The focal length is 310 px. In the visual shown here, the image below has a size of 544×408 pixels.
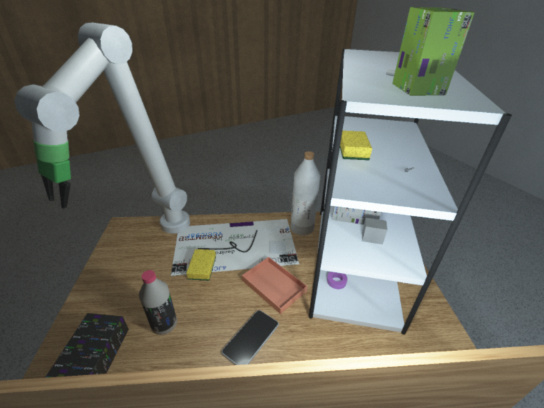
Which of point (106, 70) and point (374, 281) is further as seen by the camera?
point (374, 281)

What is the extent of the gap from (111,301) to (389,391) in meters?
0.76

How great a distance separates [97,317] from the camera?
78.7 cm

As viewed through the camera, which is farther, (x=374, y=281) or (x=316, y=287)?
(x=374, y=281)

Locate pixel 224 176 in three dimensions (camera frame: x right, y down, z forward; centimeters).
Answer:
(-40.3, -23.5, 264.3)

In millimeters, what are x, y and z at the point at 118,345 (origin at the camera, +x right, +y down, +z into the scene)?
(-384, 355, 780)

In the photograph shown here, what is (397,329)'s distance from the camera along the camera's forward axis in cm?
82.4

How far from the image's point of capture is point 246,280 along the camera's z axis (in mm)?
938

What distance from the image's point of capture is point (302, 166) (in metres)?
1.01

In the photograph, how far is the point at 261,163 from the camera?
282.5 centimetres

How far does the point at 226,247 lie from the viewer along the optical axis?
3.550 ft

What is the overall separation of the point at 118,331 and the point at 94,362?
0.293 ft

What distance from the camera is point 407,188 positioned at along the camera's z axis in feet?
2.16

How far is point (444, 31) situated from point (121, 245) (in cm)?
107.6

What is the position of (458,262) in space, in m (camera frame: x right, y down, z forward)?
(1.137, 0.358, 1.868)

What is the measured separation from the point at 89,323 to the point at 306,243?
682 mm

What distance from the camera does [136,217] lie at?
3.973 ft

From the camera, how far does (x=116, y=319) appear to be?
2.575 feet

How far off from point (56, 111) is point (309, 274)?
0.78 m

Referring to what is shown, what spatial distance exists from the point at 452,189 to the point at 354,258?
219.8cm
